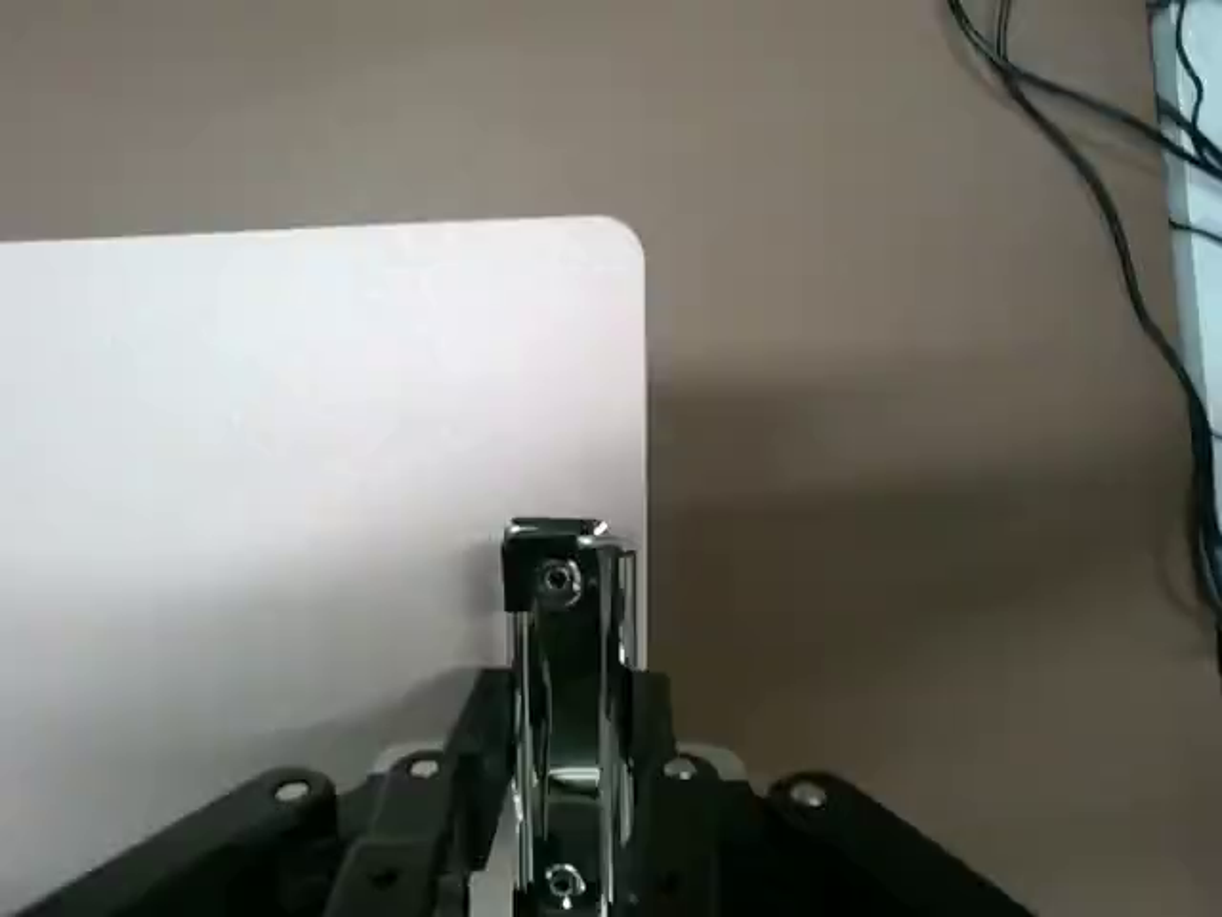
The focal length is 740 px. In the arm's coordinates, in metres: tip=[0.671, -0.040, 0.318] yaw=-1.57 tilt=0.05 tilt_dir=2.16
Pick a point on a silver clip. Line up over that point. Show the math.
Silver clip: at (571, 736)
Where the gripper would land: (575, 709)
Gap right in the image ≈ 0.001 m
Gap up in the image ≈ 0.001 m
Image right, in the arm's axes = (cos(yaw), sin(yaw)) = (cos(-1.57), sin(-1.57)) = (0.001, -1.000)
Image up, in the arm's axes = (-sin(yaw), cos(yaw)) = (1.000, 0.001)
Move = gap right · image right + gap up · image up = 0.001 · (0.001, -1.000) + 0.001 · (1.000, 0.001) = (0.001, -0.001) m
Target = tip + move = (0.671, -0.040) + (0.001, -0.001) = (0.672, -0.041) m
Length of the move = √(0.001² + (-0.001)²) = 0.001 m
Lined up before the move (within 0.02 m)? 0.001 < 0.02, so yes
